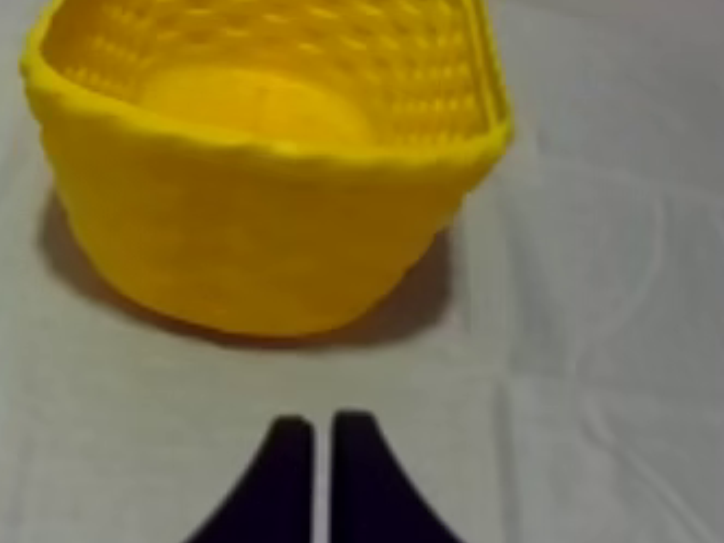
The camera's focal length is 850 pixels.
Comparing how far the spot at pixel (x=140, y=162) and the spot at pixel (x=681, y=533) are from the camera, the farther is the spot at pixel (x=681, y=533).
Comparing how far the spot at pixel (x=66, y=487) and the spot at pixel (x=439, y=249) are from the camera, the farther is the spot at pixel (x=439, y=249).
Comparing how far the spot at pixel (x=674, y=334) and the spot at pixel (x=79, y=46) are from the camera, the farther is the spot at pixel (x=674, y=334).
